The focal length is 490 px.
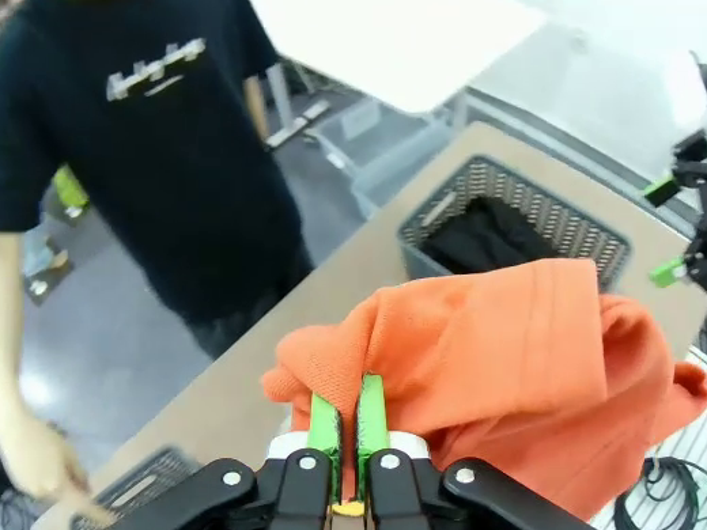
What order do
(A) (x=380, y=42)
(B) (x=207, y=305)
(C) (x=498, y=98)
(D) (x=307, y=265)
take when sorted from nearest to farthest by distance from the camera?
(B) (x=207, y=305), (D) (x=307, y=265), (A) (x=380, y=42), (C) (x=498, y=98)

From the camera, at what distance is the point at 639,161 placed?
1.80 m

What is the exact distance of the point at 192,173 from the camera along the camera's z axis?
708mm

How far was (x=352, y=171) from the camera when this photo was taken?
2.00 meters

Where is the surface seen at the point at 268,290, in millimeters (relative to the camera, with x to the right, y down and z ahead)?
(-172, 52, 993)

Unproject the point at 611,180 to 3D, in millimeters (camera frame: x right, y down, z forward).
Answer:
(1110, -353, 1900)

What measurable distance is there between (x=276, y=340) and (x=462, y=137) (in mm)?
552

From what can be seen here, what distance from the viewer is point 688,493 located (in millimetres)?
661

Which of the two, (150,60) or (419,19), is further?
(419,19)

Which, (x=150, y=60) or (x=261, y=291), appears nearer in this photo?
(x=150, y=60)

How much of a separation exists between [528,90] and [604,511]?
1828 mm

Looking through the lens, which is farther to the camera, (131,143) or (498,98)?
(498,98)

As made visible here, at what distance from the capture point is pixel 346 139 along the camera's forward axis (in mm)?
2160

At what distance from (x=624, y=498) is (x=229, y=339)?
82.7 cm

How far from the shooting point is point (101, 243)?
2101mm

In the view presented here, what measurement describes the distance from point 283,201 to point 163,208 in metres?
0.27

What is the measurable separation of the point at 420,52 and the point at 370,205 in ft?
2.62

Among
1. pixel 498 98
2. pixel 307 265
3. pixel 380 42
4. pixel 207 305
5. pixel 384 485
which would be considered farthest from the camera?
pixel 498 98

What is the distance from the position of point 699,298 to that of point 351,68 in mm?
939

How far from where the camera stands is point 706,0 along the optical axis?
3.627ft

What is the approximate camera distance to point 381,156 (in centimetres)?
198.5

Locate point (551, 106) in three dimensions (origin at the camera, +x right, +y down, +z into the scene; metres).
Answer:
(0.884, -0.691, 1.990)

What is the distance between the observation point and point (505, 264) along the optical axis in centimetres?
67.7
